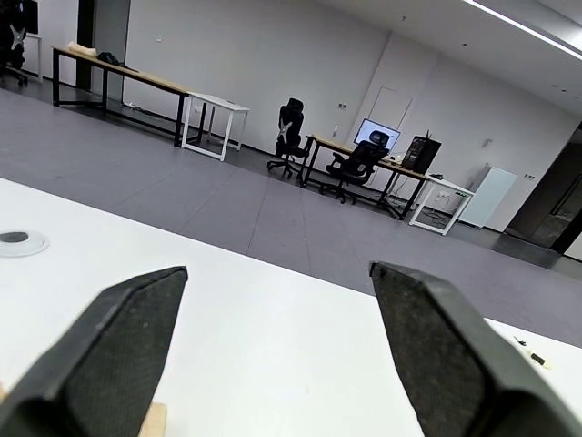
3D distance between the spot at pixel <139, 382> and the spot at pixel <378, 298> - 74 mm
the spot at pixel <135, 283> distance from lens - 71 mm
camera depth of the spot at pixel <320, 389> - 253 mm
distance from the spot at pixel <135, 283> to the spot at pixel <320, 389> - 231 mm
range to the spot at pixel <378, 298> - 94 mm
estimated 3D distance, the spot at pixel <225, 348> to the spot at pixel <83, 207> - 299 mm
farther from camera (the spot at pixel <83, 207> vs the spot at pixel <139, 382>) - the spot at pixel <83, 207>
